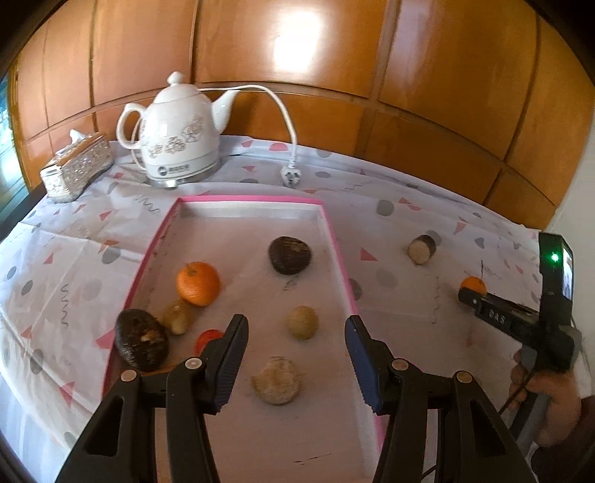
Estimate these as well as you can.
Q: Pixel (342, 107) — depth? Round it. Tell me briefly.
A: Pixel (342, 107) appears at a camera distance of 15 inches.
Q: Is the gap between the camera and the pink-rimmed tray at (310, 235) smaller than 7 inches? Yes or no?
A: No
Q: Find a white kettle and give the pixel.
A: (179, 138)
